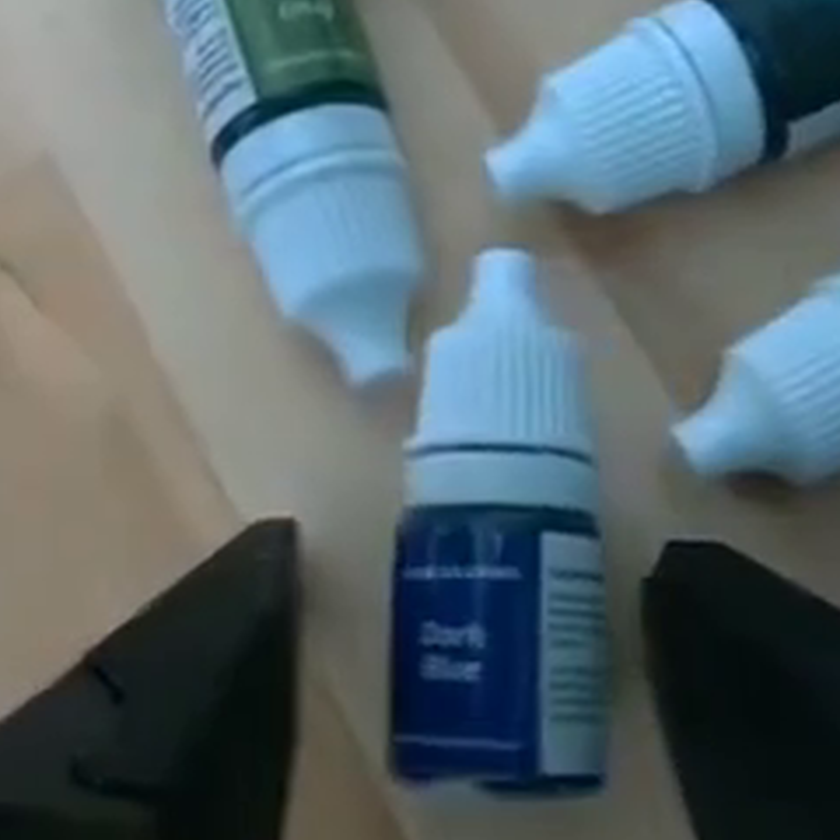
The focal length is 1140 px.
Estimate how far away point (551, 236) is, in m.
0.117
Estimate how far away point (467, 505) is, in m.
0.099
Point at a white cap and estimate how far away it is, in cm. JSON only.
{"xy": [316, 169], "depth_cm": 10.4}
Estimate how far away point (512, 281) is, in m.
0.110
